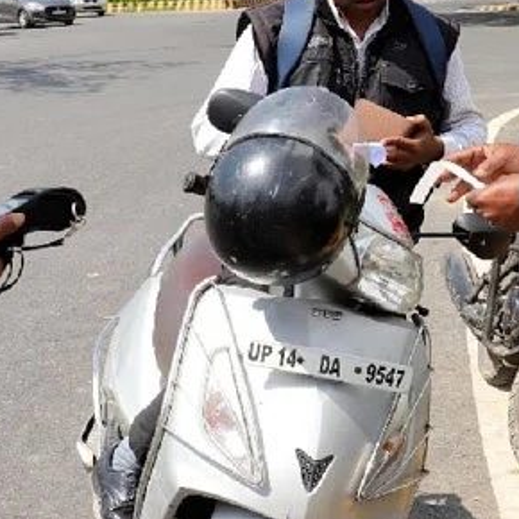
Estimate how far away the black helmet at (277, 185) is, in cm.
239.8
